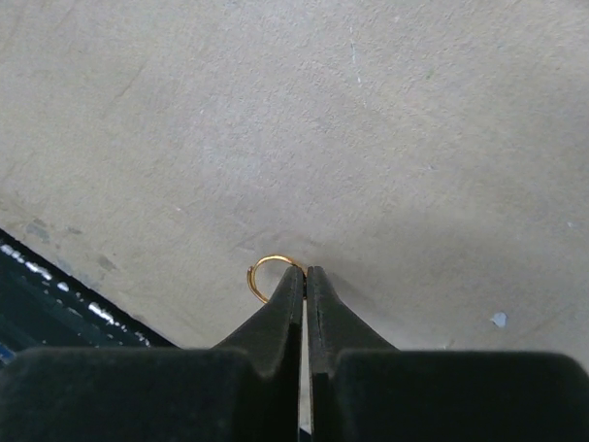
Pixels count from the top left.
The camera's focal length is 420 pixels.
(1) Of the spot at column 374, row 91 and the spot at column 14, row 113, which sits deeper in the scene?
Solution: the spot at column 14, row 113
(2) What distance is the spot at column 516, row 241 from the camera at?
Solution: roughly 13.5 cm
(3) Give me the depth of the spot at column 433, row 333.
Solution: roughly 15.4 cm
(4) Compared with the spot at column 444, row 91, is the spot at column 303, row 162 closer to the camera? Return a boolean.
Solution: false
(5) How far away does the spot at column 349, row 244 sit from the point where this was shot?
Solution: roughly 15.2 cm
(6) How much distance lies between the spot at column 349, row 244 and the spot at column 516, row 241, point to point?
Solution: roughly 5.6 cm
